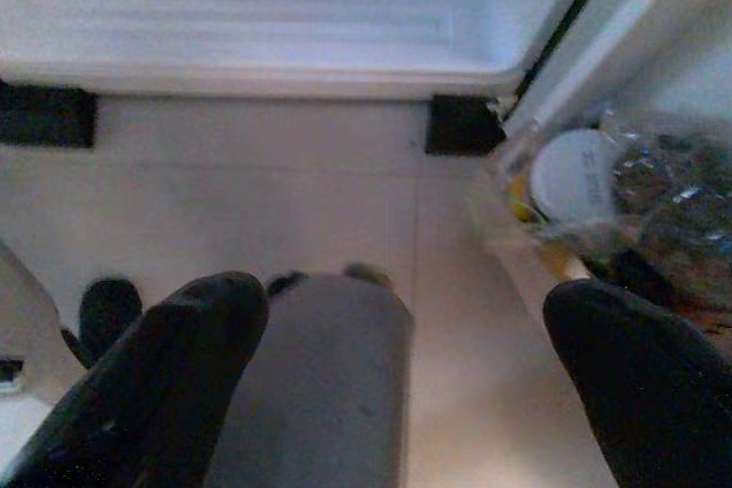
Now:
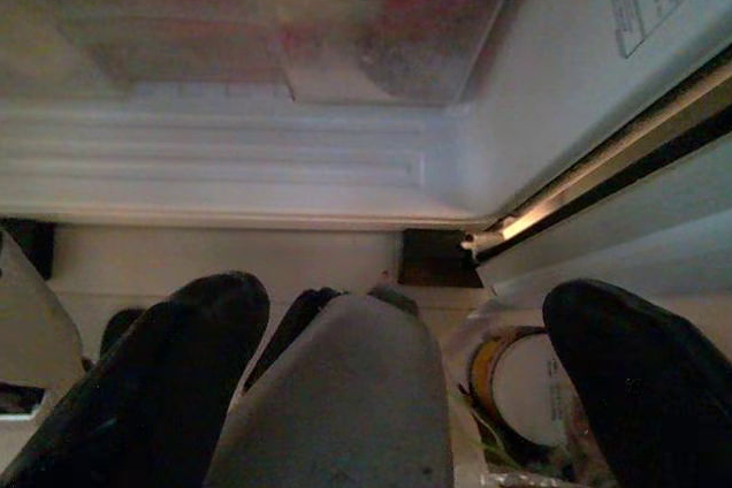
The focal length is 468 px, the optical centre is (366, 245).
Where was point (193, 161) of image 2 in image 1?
[233, 16]
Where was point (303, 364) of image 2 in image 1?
on the gripper
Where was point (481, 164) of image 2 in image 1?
[507, 14]
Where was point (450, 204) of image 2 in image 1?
[476, 57]
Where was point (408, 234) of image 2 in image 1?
[435, 103]
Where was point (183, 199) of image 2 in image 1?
[223, 51]
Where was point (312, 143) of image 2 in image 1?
out of view
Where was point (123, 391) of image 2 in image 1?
on the gripper
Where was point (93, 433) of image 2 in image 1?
on the gripper
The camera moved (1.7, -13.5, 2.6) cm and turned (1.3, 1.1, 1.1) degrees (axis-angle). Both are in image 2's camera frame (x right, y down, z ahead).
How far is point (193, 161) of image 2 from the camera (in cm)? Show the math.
Match in image 1: (233, 16)
Lens distortion: small
With the camera's turn undone = (233, 16) rotated by (-1.3, -1.1, -1.1) degrees = (220, 30)
Disparity in y = 30 - 161 = -131 px
Pixels from centre = 30 - 245 = -215 px
Depth = (focal length × move down - pixels from centre × move ahead) / disparity = (468 × (-13.5) - (-215) × 2.6) / (-131) = (-6318 - (-559)) / (-131) = -5759 / (-131) = 44.0 cm
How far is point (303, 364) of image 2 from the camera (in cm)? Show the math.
Match in image 1: it moves with the camera, so can't triangulate
Depth ≈ 12.9 cm
